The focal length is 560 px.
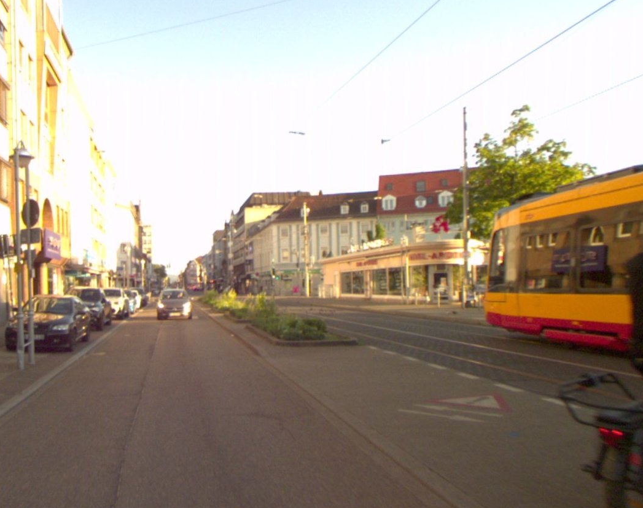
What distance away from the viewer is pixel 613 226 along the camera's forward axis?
469 inches

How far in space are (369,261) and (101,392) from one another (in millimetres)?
40139

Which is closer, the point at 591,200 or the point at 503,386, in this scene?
the point at 503,386

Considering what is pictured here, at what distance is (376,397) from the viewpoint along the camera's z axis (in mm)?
8018

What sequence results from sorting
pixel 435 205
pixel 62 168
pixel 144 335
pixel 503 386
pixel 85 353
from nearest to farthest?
pixel 503 386
pixel 85 353
pixel 144 335
pixel 62 168
pixel 435 205

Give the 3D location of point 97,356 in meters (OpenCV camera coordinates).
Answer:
(-5.61, 2.55, 12.97)

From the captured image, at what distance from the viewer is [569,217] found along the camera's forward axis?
42.7ft

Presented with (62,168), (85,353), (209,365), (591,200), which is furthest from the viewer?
(62,168)

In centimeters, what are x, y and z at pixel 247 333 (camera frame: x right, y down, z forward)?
(-236, 241, 1687)

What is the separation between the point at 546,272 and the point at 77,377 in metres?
10.3

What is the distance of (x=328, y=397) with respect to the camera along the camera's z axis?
26.2 feet

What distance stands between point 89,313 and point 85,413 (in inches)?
366

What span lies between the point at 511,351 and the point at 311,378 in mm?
5716

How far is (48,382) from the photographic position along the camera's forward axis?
8990 millimetres

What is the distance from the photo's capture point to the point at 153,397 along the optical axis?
7985 mm

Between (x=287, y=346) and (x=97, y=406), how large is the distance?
601 centimetres

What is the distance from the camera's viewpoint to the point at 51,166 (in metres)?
30.0

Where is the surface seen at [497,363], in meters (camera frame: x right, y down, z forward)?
(2.97, 2.04, 11.30)

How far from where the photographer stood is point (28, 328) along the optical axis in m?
10.2

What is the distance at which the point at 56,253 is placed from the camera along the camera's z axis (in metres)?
28.7

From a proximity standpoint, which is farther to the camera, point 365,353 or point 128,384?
point 365,353

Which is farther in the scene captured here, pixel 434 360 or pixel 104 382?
pixel 434 360

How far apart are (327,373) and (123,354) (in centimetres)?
588
